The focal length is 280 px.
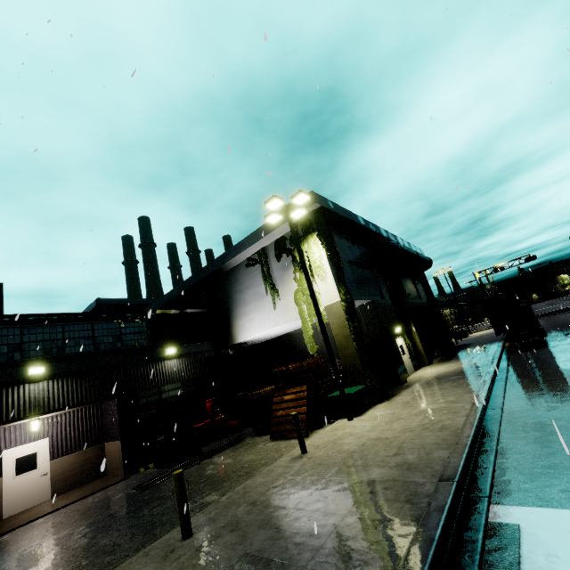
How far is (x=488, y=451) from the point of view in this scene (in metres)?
6.18

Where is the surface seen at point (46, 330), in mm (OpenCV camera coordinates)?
(-10717, 2063, 12820)

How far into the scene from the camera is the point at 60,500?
38.5 ft

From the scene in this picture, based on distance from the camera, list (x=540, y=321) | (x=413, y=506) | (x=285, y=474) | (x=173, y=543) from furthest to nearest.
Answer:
1. (x=540, y=321)
2. (x=285, y=474)
3. (x=173, y=543)
4. (x=413, y=506)

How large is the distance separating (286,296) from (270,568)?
42.4ft

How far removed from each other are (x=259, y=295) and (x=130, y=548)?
1292cm

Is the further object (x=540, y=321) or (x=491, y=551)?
(x=540, y=321)

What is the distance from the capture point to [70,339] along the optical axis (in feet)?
43.8

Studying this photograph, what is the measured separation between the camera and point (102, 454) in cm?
1414

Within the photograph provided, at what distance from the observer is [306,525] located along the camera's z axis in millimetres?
4977

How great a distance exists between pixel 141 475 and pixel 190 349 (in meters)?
6.68

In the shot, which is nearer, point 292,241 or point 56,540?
point 56,540

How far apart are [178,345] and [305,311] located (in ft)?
26.1

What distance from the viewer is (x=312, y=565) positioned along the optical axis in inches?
156

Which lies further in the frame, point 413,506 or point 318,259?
point 318,259

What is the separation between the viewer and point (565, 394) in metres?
8.50

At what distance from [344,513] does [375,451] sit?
2.78 m

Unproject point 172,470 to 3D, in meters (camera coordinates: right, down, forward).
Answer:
(-4.36, 7.19, 11.04)

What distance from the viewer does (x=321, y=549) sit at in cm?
425

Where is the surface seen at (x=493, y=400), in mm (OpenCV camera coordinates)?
(6967, 3848, 9508)

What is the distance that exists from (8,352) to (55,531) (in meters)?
7.13

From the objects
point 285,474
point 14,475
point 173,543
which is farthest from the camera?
point 14,475

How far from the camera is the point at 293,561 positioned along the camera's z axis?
415 cm
